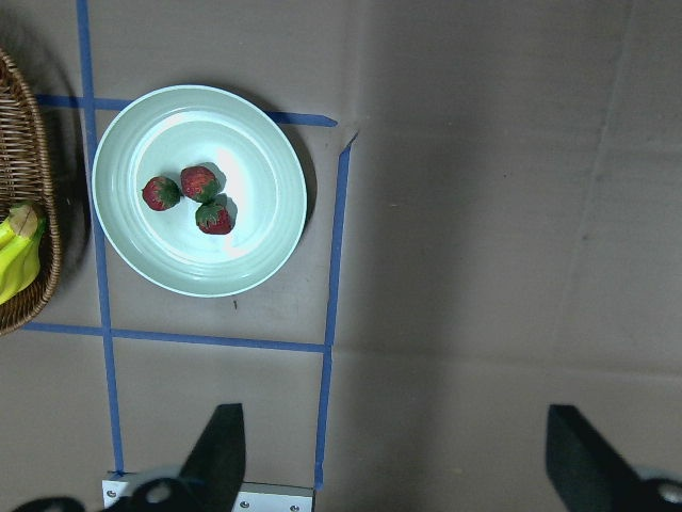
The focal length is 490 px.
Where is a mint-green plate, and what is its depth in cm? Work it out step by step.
Position in the image: (178, 127)
Edge pixels: (120, 112), (277, 269)
Size in pixels = √((277 − 120)² + (269 − 112)²) = 222 px
Real size ≈ 19.7 cm
Depth = focal length × real size ÷ size in pixels = 490 × 19.7 ÷ 222 = 43.5 cm
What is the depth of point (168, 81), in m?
0.445
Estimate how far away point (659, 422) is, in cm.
55.7
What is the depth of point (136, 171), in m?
0.466
